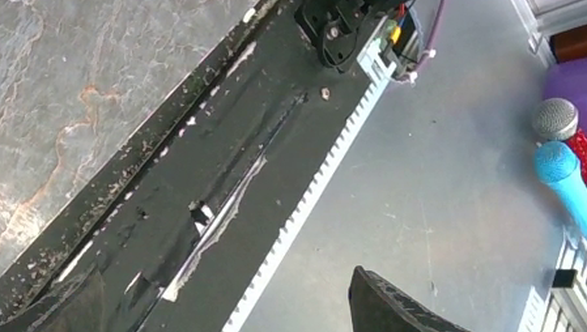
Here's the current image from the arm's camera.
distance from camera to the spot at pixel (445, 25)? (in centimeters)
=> 65.7 cm
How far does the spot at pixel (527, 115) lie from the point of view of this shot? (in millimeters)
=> 764 mm
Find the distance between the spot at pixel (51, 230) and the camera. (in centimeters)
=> 32.0 cm
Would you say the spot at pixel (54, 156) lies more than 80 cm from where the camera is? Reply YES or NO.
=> NO
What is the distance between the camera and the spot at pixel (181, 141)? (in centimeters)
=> 39.2 cm
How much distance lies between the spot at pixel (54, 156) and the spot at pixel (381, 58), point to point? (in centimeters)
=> 34.2 cm
